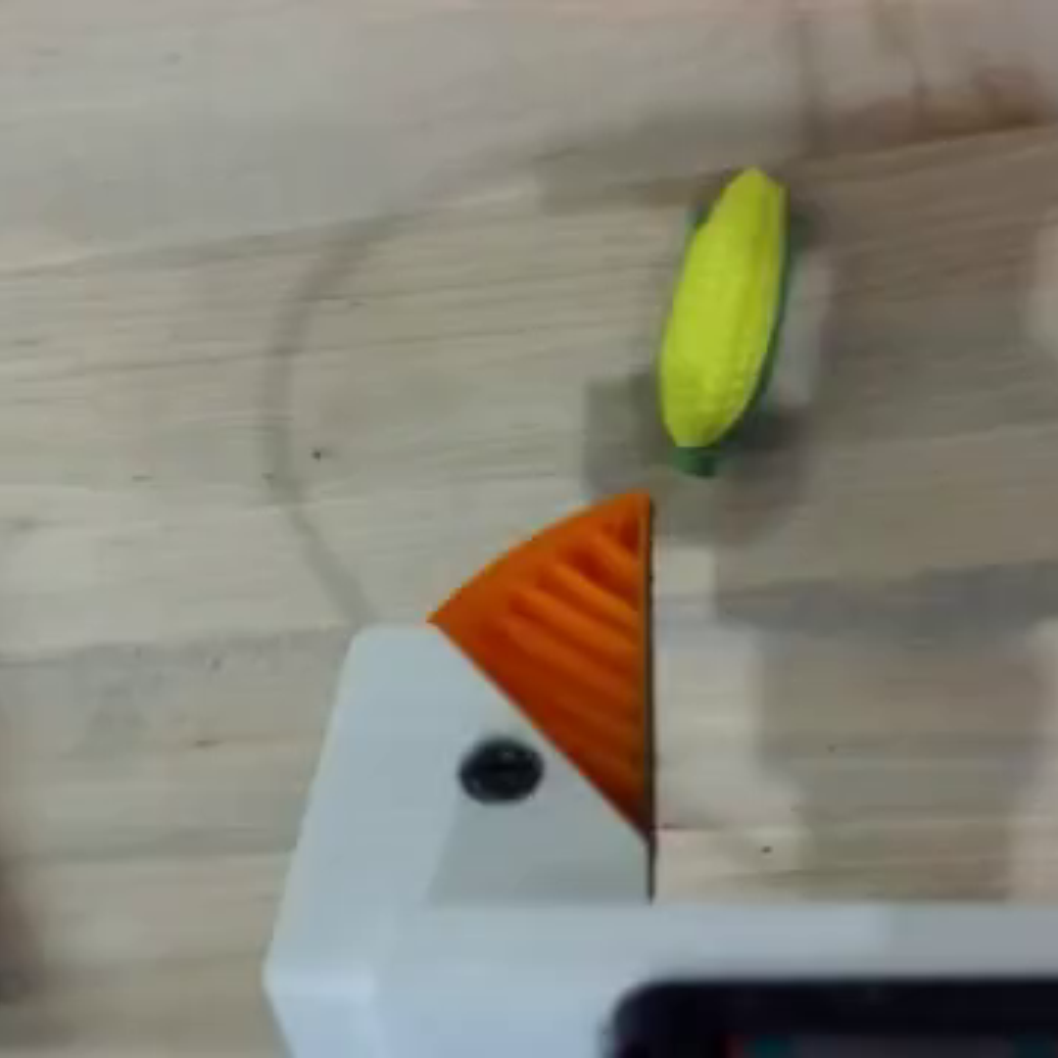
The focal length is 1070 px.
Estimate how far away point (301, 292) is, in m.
0.368
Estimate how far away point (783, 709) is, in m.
0.374
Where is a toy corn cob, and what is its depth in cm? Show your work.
Location: (730, 283)
Endpoints: (694, 470), (754, 168)
Apparent size = sqrt((754 - 694)^2 + (470 - 168)^2) = 308 px
Real size ≈ 9.0 cm
Distance = focal length * real size / apparent size = 1070 * 9.0 / 308 = 31.3 cm
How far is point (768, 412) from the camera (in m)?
0.361
